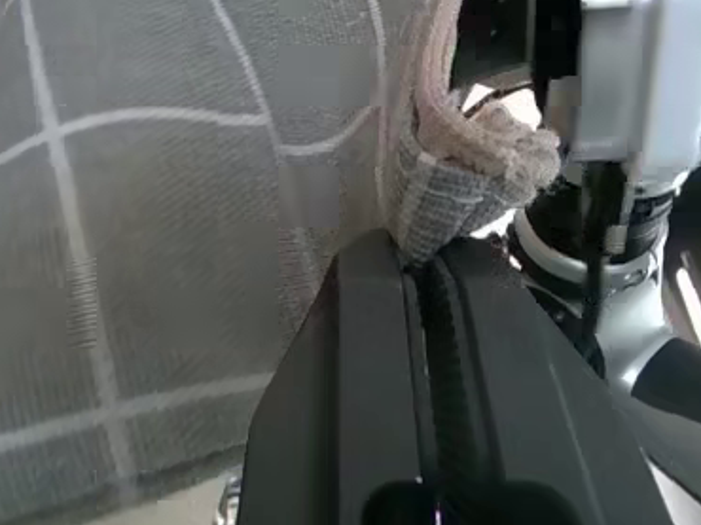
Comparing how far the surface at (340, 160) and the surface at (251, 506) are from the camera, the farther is the surface at (340, 160).
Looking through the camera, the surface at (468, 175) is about 8 cm away.
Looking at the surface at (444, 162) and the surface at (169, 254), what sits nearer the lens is the surface at (444, 162).
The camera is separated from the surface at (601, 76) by 15 cm.
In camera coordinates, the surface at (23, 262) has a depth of 10 cm.
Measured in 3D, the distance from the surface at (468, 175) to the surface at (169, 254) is 5 cm.
